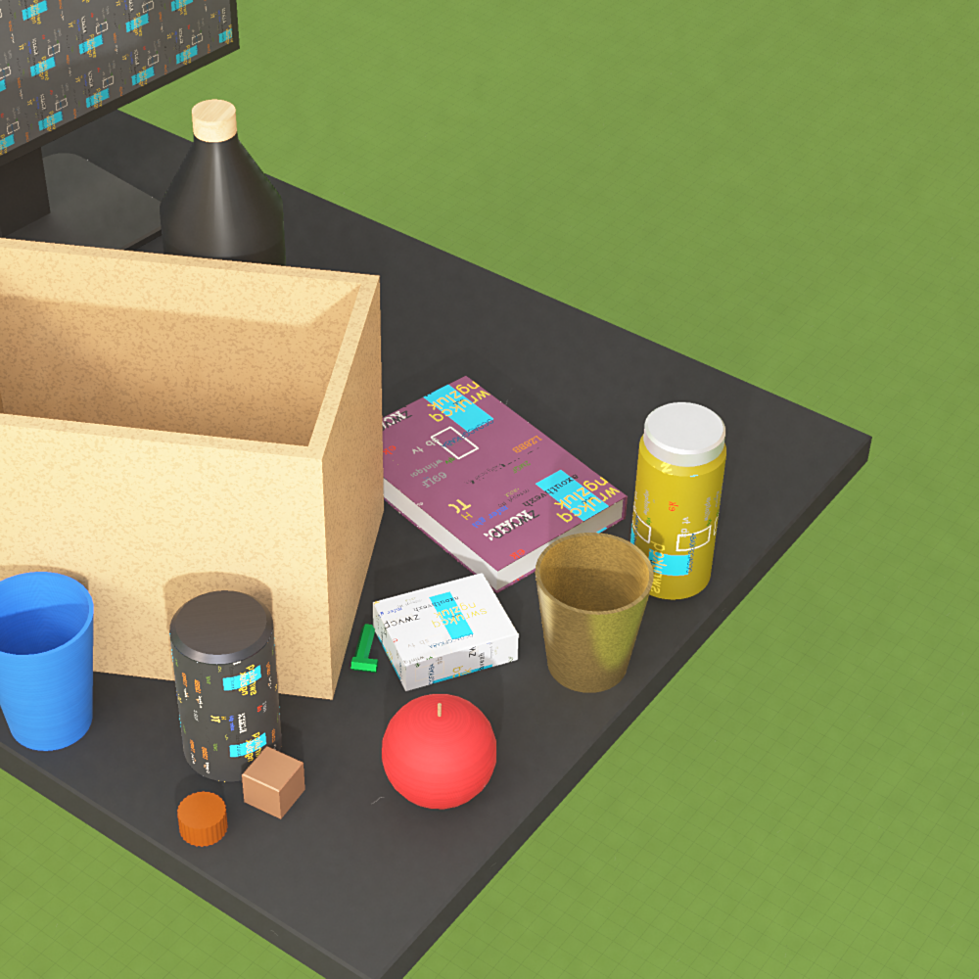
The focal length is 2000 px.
Any idea how far the box seen at 444,631 is from the cup seen at 52,678? (Unit: m) A rough figure will do. Digits only. -> 0.3
Checking: how far is the surface at 160,194 from the can seen at 225,682? (Unit: m) A rough figure will do. Digits only. -> 0.7
What distance is the box seen at 444,631 from the camera at? (Unit: m) A rough figure will do. Digits only. -> 1.4
